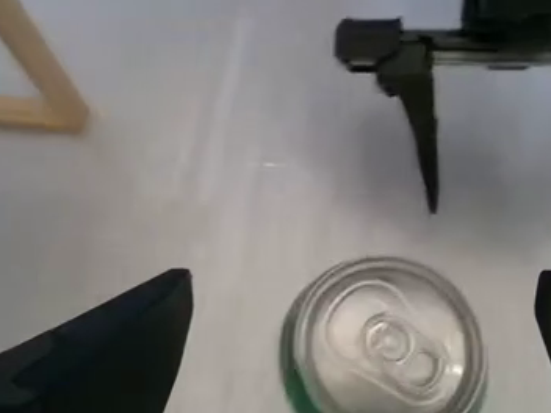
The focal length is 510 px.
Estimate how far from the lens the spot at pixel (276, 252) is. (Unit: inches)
about 11.4 inches
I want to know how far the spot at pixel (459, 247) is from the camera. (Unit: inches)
about 11.0 inches
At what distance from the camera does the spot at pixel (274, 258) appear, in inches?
about 11.3 inches
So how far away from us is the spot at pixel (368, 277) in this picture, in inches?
about 10.9 inches
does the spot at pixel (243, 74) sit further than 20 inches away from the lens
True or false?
false
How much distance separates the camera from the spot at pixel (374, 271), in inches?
about 11.0 inches
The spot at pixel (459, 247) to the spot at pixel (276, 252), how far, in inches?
about 4.1 inches
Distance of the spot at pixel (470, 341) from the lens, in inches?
about 10.1 inches
